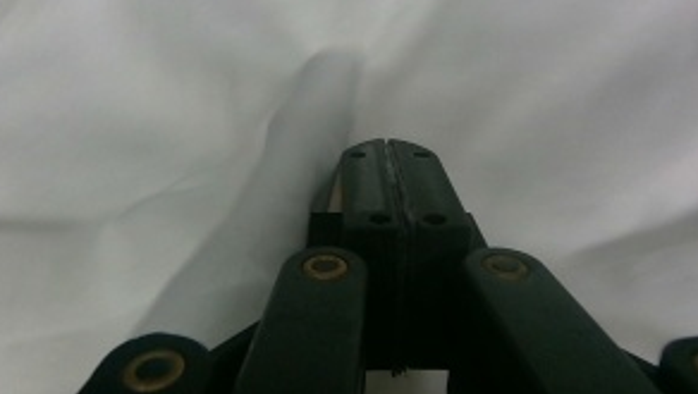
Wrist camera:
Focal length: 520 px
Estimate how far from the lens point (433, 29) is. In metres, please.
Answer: approximately 0.142 m
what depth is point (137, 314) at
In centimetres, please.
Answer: approximately 11.0 cm
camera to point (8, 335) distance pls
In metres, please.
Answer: approximately 0.127 m
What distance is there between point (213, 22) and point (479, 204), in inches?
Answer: approximately 3.5 in
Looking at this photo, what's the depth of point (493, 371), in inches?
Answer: approximately 2.6 in
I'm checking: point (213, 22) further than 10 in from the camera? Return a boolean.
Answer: false
